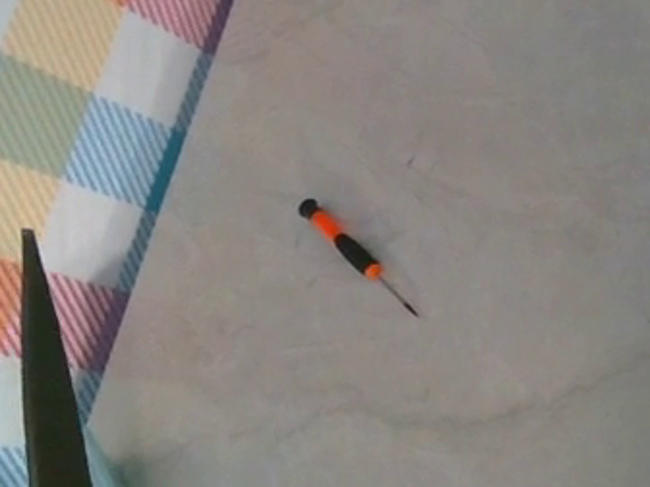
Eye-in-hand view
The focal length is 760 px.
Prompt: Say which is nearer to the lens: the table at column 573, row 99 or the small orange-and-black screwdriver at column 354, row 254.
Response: The table.

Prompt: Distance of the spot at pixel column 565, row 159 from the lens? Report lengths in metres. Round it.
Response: 0.41 m.

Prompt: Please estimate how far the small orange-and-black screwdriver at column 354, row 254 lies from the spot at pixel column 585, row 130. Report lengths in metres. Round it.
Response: 0.17 m.

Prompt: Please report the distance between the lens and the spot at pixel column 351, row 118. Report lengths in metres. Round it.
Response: 0.57 m.

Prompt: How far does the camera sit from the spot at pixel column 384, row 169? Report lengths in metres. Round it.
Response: 0.52 m.

